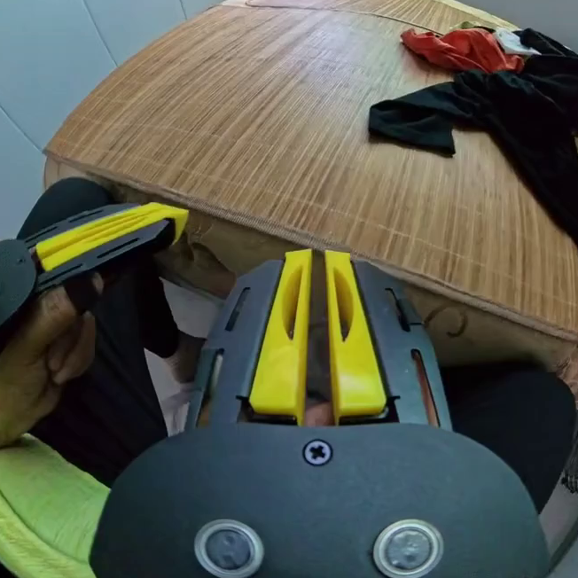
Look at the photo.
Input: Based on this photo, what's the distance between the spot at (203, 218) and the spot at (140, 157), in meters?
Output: 0.244m
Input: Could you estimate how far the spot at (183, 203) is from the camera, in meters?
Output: 0.371m
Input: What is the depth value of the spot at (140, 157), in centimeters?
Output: 43.2cm
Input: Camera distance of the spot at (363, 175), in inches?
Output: 13.7in
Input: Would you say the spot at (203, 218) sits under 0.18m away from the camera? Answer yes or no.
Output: No
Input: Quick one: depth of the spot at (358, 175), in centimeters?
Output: 34.8cm
